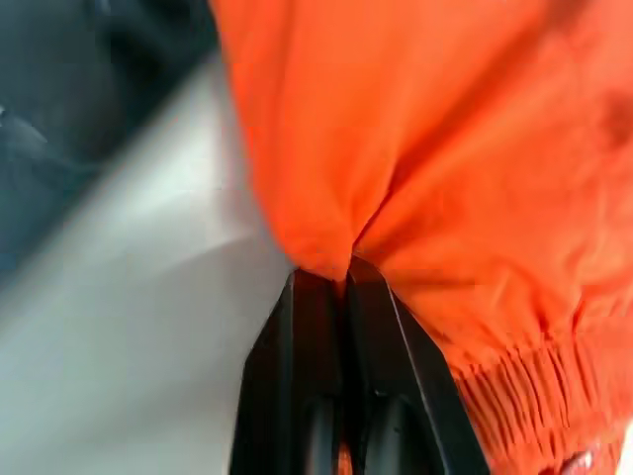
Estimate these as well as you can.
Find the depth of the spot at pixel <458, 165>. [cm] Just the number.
9.2
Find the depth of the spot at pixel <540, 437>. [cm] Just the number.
9.3
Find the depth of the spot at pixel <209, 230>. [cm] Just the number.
9.1
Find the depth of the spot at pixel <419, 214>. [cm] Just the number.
9.1
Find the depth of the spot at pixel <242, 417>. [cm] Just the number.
5.7
